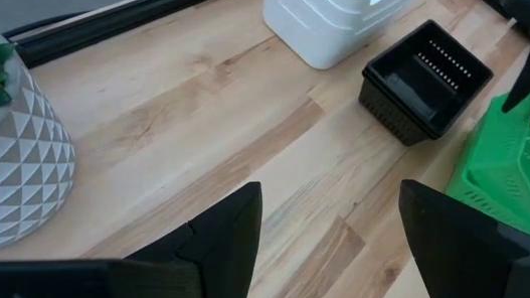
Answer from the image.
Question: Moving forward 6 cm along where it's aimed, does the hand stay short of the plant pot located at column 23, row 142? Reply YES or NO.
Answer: YES

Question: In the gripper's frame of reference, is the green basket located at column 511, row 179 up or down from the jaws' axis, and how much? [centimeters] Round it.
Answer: down by 9 cm

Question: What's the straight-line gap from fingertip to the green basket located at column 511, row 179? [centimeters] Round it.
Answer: 28 cm

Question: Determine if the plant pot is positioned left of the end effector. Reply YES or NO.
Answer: YES

